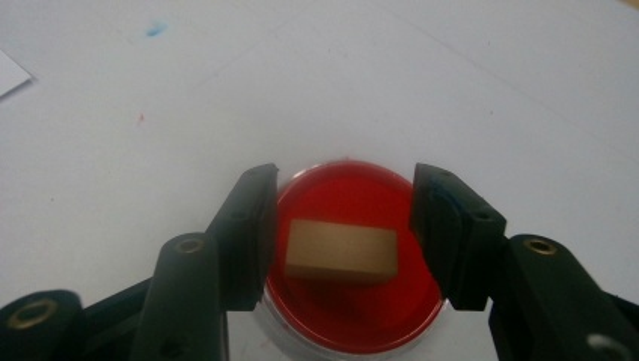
Operator: Grasp planning: width of the small tan block at pixel <342, 250>? Answer in cm. Just the number.
Robot: 1.7
Operator: Which is more close to camera, the round red dish at pixel <347, 316> or the small tan block at pixel <342, 250>?
Robot: small tan block
Operator: Quick question, how long is the small tan block at pixel <342, 250>? Answer in cm. Just the number.
Robot: 2.9
